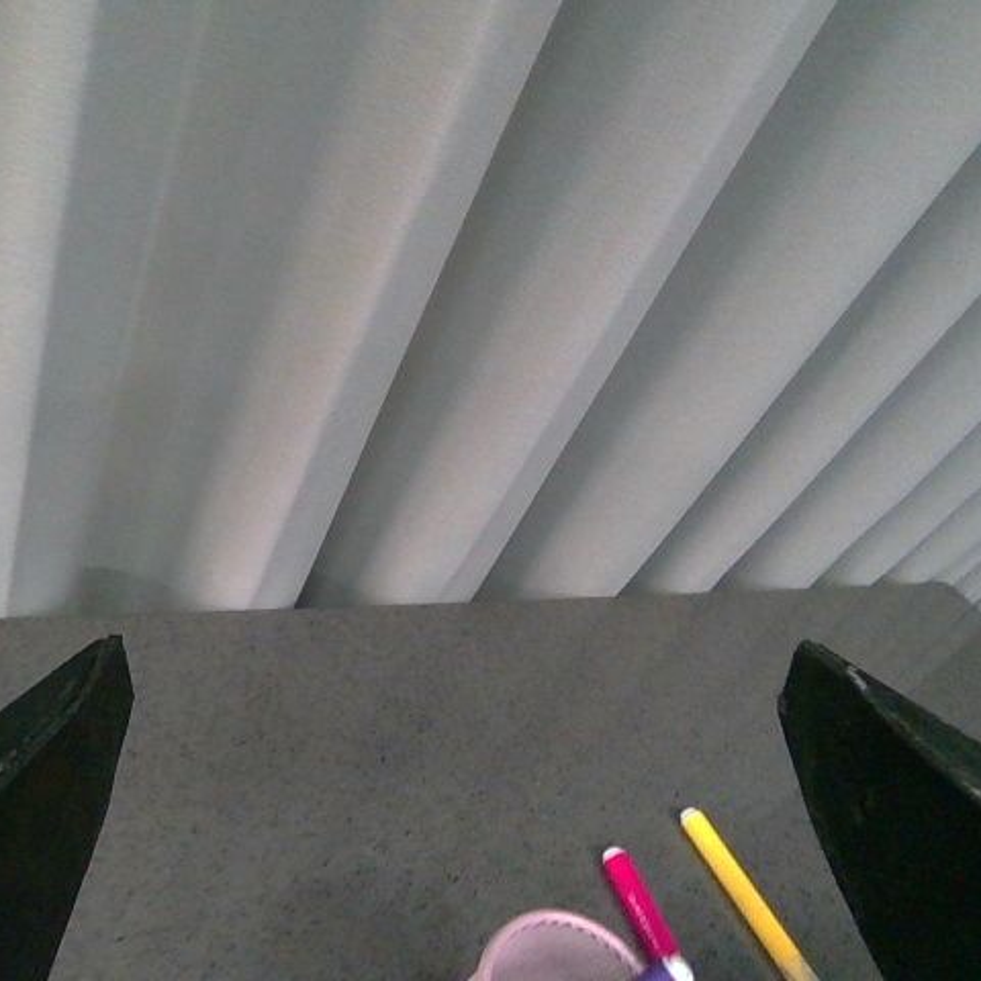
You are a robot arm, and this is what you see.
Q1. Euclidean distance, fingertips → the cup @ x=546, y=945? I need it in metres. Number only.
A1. 0.31

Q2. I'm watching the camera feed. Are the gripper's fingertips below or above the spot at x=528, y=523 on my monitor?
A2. below

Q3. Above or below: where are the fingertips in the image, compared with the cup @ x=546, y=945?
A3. above

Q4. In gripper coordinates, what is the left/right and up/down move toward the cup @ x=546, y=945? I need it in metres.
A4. right 0.07, down 0.28

